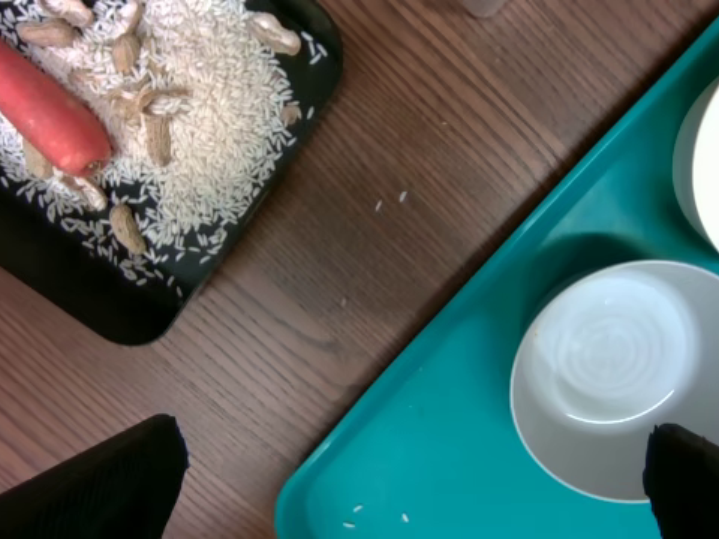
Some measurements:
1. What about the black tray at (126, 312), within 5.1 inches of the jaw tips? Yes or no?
No
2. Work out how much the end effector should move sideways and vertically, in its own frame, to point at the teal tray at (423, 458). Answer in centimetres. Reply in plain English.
To line the gripper up with the teal tray at (423, 458) in its own frame, it should move 0.4 centimetres to the right and 15.4 centimetres down.
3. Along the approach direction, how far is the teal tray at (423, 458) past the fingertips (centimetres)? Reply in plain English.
The teal tray at (423, 458) lies ahead of the gripper tips, along the gripper axis, by 13.8 centimetres.
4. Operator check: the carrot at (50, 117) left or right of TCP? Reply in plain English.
Horizontally, the carrot at (50, 117) is offset from the gripper to the left.
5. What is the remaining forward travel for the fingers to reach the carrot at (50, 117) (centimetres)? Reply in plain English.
Ignoring sideways offset, the carrot at (50, 117) is ahead of the fingertips along the approach axis by 16.3 centimetres.
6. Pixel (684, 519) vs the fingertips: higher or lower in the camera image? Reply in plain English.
In the camera image, pixel (684, 519) appears lower than the fingertips.
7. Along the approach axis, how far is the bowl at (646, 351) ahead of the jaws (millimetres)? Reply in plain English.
The remaining forward travel before the fingers are even with the bowl at (646, 351) is 146 millimetres.
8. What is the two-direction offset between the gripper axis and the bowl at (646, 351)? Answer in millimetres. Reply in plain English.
Aligning the claw with the bowl at (646, 351) in the gripper frame takes 124 millimetres to the right and 82 millimetres down.
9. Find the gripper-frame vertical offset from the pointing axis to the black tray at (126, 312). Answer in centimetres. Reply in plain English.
The up/down move of the end effector in its own frame that lines it up with the black tray at (126, 312) is 6.3 centimetres down.
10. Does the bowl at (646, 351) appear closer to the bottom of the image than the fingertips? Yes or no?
No.
